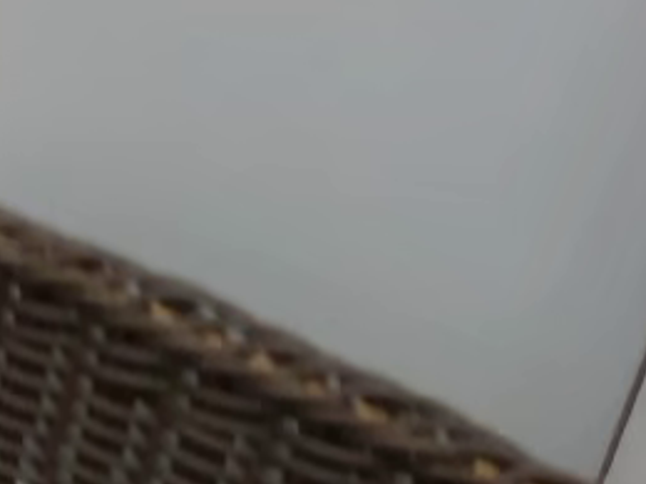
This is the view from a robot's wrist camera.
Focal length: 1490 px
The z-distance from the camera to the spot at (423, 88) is 38.5 cm.
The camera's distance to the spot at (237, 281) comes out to 44.7 cm.
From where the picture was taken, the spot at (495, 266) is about 40.8 cm away.
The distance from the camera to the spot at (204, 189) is 43.2 cm.
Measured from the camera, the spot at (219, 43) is 40.0 cm away.
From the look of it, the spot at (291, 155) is 41.3 cm from the camera.
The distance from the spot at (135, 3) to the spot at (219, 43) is 2.6 cm.
